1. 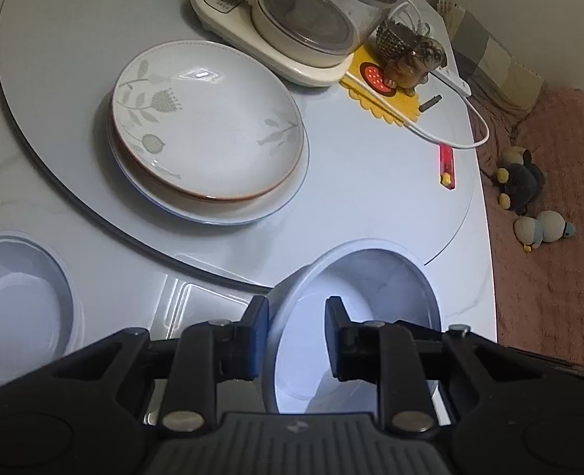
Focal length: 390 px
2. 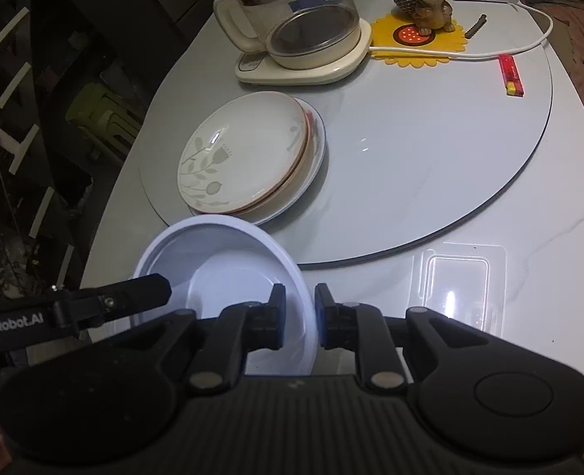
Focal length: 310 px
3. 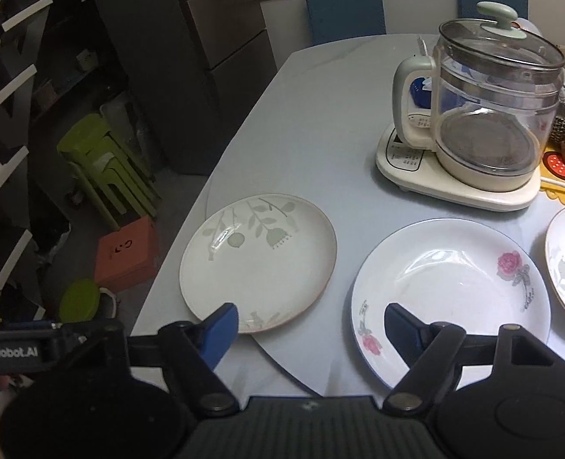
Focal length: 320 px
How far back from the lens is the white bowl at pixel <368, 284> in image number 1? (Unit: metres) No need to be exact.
0.21
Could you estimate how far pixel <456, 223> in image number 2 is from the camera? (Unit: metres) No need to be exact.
0.30
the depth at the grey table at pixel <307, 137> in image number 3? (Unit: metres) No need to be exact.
0.54
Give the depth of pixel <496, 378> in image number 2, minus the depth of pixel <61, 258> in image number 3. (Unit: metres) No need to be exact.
-1.58
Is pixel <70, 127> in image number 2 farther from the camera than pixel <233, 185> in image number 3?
Yes.
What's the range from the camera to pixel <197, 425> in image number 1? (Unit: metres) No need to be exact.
0.06
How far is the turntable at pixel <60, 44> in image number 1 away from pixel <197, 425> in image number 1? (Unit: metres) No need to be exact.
0.45
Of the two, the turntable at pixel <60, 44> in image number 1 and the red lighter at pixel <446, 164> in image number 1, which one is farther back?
red lighter
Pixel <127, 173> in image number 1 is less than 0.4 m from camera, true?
Yes.
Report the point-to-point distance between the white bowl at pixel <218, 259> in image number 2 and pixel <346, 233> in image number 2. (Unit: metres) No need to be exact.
0.18
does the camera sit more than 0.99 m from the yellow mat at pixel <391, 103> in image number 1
No.
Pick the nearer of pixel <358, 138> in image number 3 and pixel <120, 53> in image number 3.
pixel <358, 138> in image number 3
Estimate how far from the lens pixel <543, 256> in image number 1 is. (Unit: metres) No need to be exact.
1.36
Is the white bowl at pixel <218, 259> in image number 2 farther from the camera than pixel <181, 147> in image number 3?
No.
